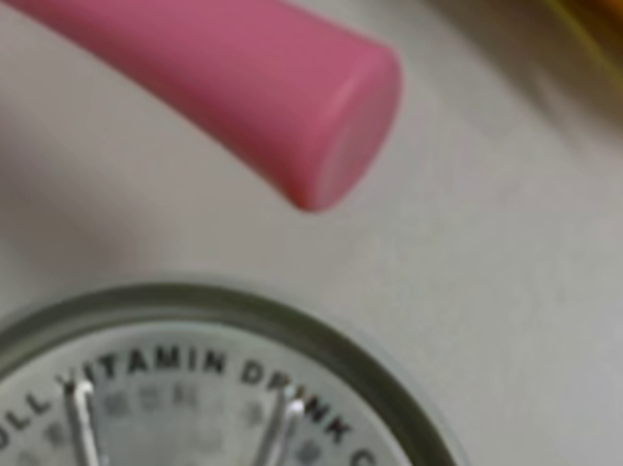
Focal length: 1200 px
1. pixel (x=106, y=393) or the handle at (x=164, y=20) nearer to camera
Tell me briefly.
It's pixel (x=106, y=393).
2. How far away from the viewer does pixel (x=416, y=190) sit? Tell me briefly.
About 201 millimetres from the camera.
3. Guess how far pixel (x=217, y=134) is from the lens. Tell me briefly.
134 millimetres.
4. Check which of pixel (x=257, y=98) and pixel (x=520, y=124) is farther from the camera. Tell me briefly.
Pixel (x=520, y=124), I'd say.
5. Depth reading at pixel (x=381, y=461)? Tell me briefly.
Approximately 109 millimetres.
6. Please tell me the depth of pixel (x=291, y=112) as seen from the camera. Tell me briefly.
It's 127 millimetres away.
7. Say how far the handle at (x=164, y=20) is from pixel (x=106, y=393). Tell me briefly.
43 millimetres or so.
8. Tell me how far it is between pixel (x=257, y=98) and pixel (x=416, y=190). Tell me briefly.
About 77 millimetres apart.
